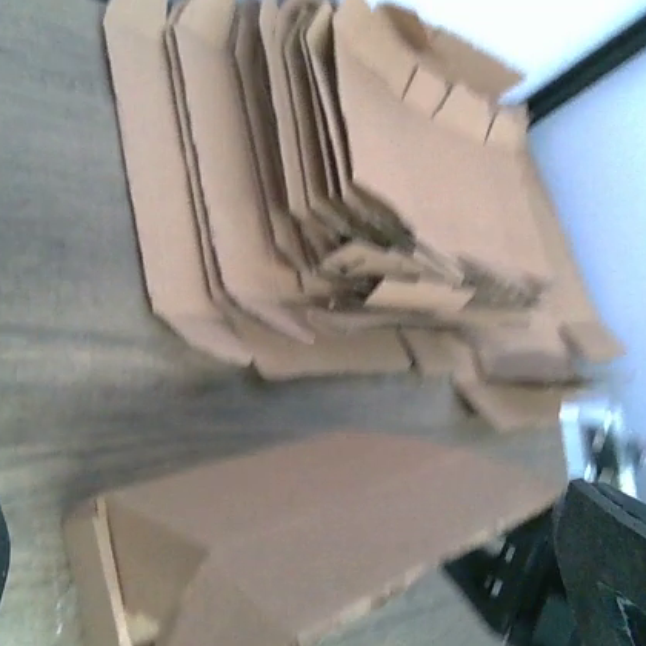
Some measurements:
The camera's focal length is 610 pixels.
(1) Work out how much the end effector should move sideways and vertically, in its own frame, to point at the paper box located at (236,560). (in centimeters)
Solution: left 1.6; down 10.1
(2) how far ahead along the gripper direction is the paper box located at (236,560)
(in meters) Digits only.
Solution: 0.082
